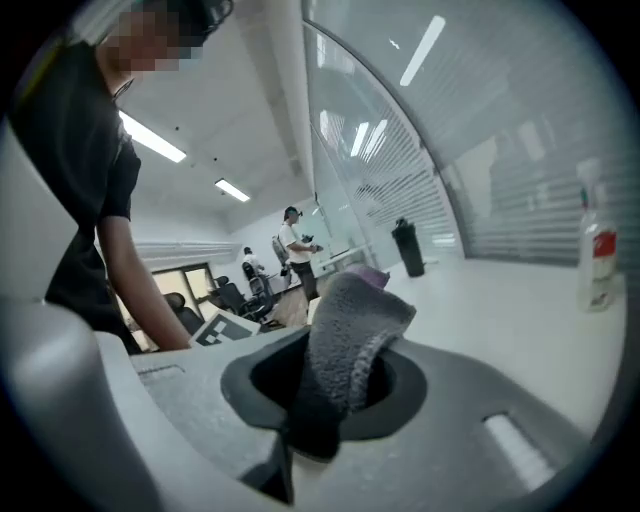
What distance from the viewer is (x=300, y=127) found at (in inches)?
78.56

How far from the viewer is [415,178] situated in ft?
1.758

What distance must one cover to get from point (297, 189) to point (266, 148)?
1689 mm

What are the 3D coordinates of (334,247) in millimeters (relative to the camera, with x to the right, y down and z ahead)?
(185, -73, 2205)

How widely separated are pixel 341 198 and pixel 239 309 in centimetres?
208.9

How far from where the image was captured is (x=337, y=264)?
7.087 ft

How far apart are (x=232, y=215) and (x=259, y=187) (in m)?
1.279

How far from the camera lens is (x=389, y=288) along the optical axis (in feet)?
1.706

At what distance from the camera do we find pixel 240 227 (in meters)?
4.386

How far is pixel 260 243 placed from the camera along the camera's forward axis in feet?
14.305

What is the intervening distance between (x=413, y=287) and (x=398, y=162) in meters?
0.547

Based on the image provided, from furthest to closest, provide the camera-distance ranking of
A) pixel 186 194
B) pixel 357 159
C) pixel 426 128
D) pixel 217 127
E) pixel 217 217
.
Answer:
pixel 217 217, pixel 186 194, pixel 217 127, pixel 357 159, pixel 426 128

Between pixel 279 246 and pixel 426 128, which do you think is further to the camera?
pixel 279 246

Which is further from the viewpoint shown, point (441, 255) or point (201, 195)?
point (201, 195)

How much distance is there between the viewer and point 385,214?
937mm

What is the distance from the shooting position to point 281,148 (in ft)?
10.032

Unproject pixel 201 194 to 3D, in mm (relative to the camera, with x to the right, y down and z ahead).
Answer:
(-2966, -1429, 3004)

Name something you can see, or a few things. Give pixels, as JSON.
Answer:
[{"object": "cloth", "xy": [350, 320]}]
